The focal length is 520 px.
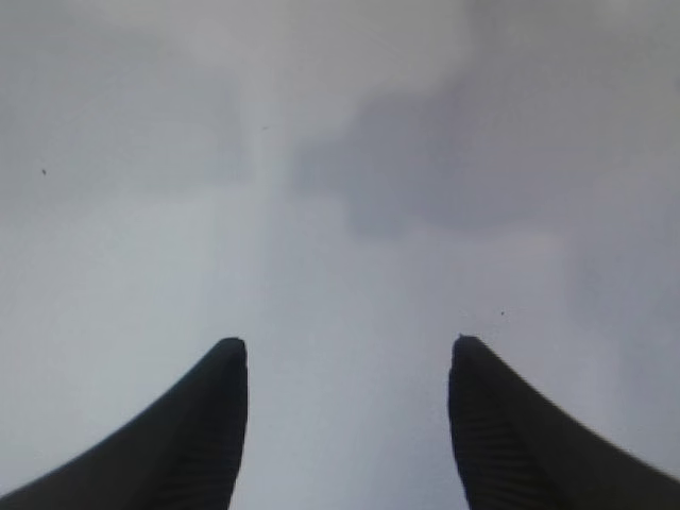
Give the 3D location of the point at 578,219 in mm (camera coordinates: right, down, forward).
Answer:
(107, -8, 235)

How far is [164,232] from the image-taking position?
21.3 centimetres

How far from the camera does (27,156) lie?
20.3cm

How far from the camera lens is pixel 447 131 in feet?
0.73

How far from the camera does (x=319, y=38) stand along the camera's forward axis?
0.21 meters

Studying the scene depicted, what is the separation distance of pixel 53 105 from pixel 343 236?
12.4 centimetres

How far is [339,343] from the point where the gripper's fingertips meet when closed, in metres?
0.11

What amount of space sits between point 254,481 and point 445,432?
8.7 cm

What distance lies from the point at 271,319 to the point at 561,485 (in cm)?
16.6

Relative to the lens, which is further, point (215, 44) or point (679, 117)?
point (679, 117)

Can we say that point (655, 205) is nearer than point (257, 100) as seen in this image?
No

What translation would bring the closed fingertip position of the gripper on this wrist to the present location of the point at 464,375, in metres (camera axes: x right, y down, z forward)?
(0.023, -0.004, -0.014)

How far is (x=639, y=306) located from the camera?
244mm

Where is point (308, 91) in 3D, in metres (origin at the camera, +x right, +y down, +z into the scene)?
(-0.013, -0.059, 0.214)

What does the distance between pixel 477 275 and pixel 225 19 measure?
0.490 ft

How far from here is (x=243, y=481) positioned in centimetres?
22.8

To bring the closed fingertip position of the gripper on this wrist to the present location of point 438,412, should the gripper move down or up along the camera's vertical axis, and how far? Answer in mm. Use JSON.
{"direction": "down", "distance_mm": 47}

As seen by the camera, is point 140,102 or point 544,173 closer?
point 140,102

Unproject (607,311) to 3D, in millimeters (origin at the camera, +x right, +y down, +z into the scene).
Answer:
(123, 34, 242)

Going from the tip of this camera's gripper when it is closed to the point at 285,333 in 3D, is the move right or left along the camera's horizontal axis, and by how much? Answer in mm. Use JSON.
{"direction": "left", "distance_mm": 26}

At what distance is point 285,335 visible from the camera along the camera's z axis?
224mm

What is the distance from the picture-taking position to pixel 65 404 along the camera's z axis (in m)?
0.21

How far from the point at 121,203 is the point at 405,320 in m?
0.13

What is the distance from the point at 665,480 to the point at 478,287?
167 millimetres

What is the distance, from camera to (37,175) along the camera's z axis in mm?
204
